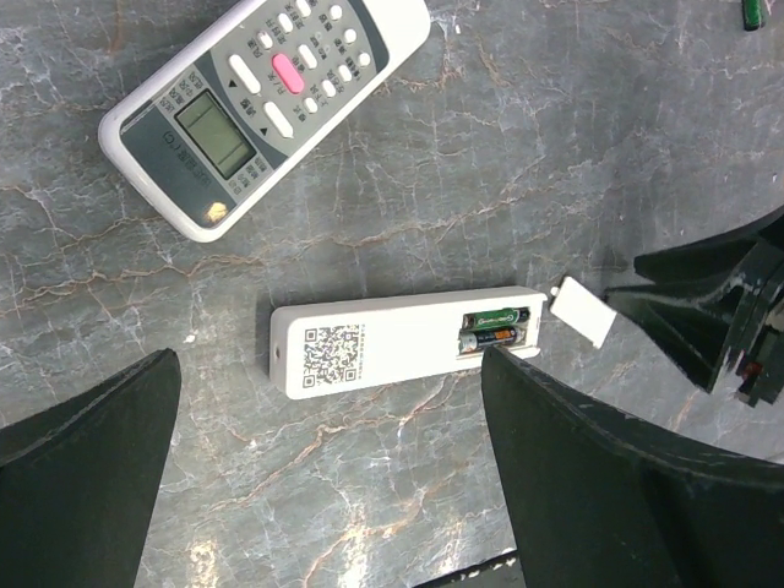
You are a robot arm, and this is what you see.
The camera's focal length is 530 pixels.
Horizontally, the slim white remote near x=221, y=123 is offset from the gripper to the left.
Projected onto the approach axis, the distance from the fingertips to the slim white remote near x=221, y=123 comes to 8.0 cm.
